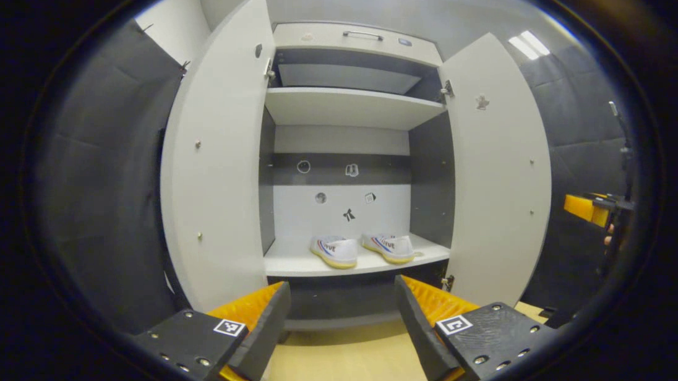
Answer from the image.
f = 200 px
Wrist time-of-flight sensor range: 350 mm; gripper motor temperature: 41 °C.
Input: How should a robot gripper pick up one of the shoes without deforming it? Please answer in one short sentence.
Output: The gripper should grasp the shoe gently by its sides and lift it slowly.
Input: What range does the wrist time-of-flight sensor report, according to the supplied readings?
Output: 350 mm
Input: How do the spot at (331, 246) and the spot at (269, 205) compare, which is closer to the camera?
Output: The spot at (331, 246).
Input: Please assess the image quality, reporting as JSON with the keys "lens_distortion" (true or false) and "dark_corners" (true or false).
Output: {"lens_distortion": true, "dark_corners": true}
Input: Which of these is closer to the viewer: the spot at (393, 76) or the top drawer at (357, 35)?
Output: The top drawer at (357, 35).
Input: What's the camera depth reading for the spot at (307, 248)?
Output: Roughly 59.3 centimetres.
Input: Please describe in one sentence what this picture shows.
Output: A wide-angle view shows a two-jawed gripper in front of an open cabinet with a pair of light-coloured shoes on one of its shelves.
